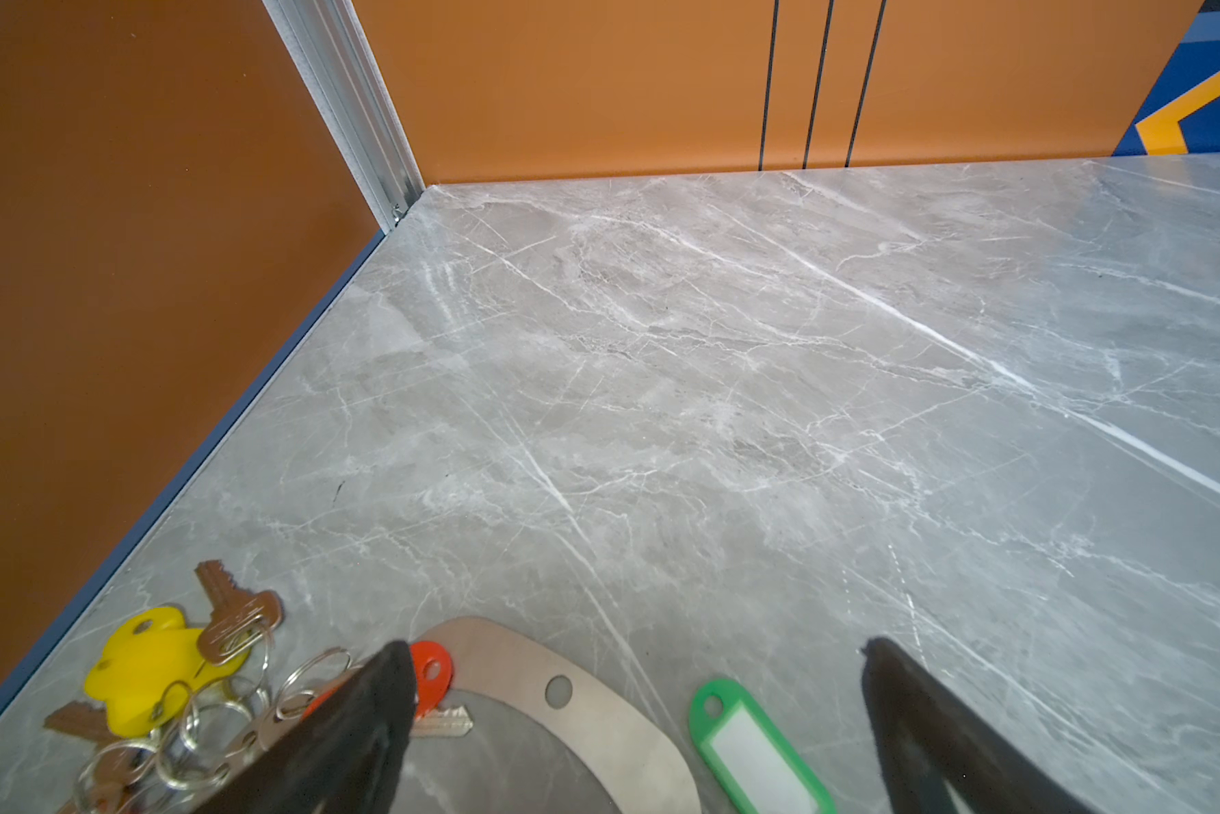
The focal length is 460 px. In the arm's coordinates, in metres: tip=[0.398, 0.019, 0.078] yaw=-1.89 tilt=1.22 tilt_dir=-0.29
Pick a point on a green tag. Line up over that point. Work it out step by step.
Green tag: at (768, 780)
Going straight down, the gripper lands at: (652, 733)
Offset right in the picture ≈ 0.033 m
Offset up in the picture ≈ -0.011 m
Picture right, in the arm's axes = (cos(yaw), sin(yaw)) = (cos(-1.89), sin(-1.89)) = (-0.314, -0.949)
Picture up, in the arm's axes = (-sin(yaw), cos(yaw)) = (0.949, -0.314)
Move = offset right * picture right + offset up * picture up = 0.033 * (-0.314, -0.949) + (-0.011) * (0.949, -0.314) = (-0.021, -0.028) m
Goal = tip + move = (0.398, 0.019) + (-0.021, -0.028) = (0.377, -0.009) m
Distance to move = sqrt((-0.021)^2 + (-0.028)^2) = 0.035 m
Lined up to begin with (within 0.02 m)? 0.035 >= 0.02, so no
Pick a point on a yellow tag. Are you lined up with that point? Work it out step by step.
Yellow tag: at (148, 657)
Going straight down, the gripper lands at: (652, 733)
Offset right in the picture ≈ -0.181 m
Offset up in the picture ≈ 0.024 m
Picture right, in the arm's axes = (cos(yaw), sin(yaw)) = (cos(-1.89), sin(-1.89)) = (-0.314, -0.949)
Picture up, in the arm's axes = (-sin(yaw), cos(yaw)) = (0.949, -0.314)
Move = offset right * picture right + offset up * picture up = -0.181 * (-0.314, -0.949) + 0.024 * (0.949, -0.314) = (0.080, 0.164) m
Goal = tip + move = (0.398, 0.019) + (0.080, 0.164) = (0.478, 0.183) m
Distance to move = sqrt(0.080^2 + 0.164^2) = 0.182 m
Lined up (within 0.02 m)? 0.182 >= 0.02, so no
